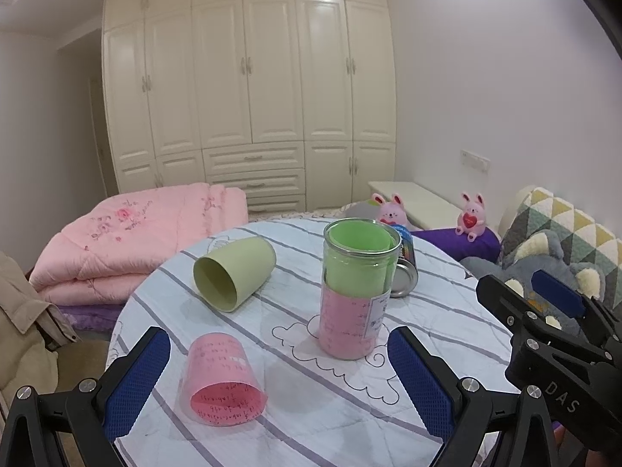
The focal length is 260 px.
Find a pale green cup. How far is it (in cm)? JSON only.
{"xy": [235, 271], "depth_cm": 31.1}
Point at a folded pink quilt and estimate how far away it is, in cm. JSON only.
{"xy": [142, 235], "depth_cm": 92.1}
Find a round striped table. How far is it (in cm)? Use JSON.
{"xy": [325, 433], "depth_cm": 18.3}
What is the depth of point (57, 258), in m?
0.77
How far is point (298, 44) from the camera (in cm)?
152.3
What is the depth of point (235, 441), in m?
0.18
